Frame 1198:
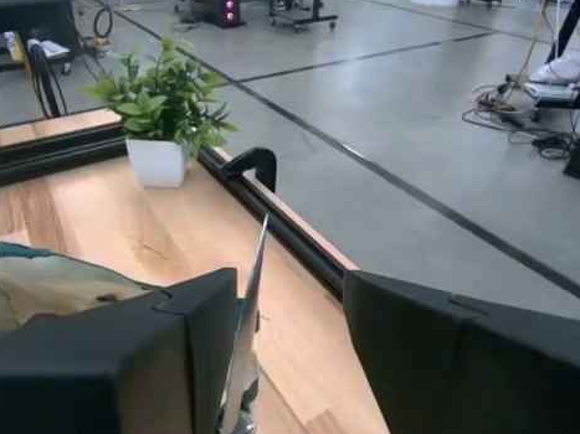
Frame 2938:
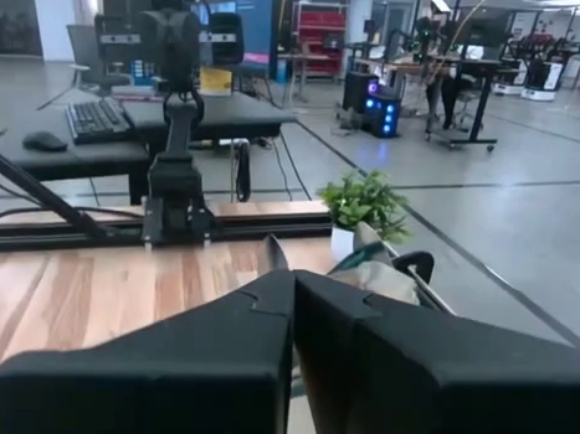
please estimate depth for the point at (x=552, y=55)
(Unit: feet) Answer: 17.8 ft
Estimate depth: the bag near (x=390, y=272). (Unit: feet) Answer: 1.5 ft
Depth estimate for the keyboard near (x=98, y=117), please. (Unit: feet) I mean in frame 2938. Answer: 3.8 ft
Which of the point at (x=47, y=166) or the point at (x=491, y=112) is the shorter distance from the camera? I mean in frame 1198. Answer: the point at (x=47, y=166)
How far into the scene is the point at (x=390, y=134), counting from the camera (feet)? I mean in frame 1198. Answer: 8.6 ft
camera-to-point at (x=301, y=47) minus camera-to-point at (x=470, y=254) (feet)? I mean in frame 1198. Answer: 7.4 ft
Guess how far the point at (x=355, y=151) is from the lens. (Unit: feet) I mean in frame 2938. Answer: 14.2 ft
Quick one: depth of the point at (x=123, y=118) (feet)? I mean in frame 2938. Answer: 3.7 ft
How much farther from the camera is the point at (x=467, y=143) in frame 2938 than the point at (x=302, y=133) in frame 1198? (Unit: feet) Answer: 7.6 ft
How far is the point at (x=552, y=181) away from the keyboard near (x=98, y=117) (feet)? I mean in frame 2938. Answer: 13.6 ft
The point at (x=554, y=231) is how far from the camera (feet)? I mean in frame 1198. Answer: 6.4 ft
